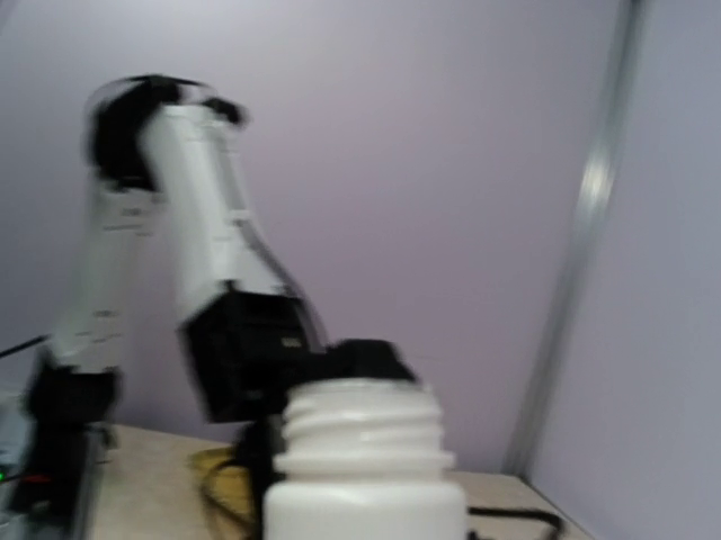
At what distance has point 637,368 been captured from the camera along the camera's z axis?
2.863 ft

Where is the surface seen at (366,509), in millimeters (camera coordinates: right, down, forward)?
(2, 32, 74)

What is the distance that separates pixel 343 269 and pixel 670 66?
0.684m

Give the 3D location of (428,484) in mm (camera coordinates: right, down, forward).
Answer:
(11, 31, 80)

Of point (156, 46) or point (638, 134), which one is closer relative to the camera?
point (156, 46)

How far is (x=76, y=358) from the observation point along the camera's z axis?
0.520 meters

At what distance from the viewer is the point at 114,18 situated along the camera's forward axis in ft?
2.394

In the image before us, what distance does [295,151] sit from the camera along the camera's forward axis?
32.95 inches

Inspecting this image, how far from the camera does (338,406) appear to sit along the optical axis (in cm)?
8.2

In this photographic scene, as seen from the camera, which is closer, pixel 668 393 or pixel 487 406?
pixel 668 393

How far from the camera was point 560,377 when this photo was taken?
1036 millimetres

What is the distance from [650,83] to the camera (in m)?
0.956

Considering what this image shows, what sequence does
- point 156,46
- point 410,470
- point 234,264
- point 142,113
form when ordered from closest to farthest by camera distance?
1. point 410,470
2. point 234,264
3. point 142,113
4. point 156,46

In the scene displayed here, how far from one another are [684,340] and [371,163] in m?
0.551

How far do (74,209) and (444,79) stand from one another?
0.595 m

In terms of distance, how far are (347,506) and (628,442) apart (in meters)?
0.925

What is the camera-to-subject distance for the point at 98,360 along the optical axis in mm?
534

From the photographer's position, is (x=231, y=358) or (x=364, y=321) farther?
(x=364, y=321)

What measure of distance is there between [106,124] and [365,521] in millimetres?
490

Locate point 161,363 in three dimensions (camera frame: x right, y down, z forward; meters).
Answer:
(-0.289, 0.140, 0.830)

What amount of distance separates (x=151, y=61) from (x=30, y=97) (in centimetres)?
17.5

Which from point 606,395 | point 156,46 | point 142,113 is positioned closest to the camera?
point 142,113

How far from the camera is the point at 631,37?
38.88 inches
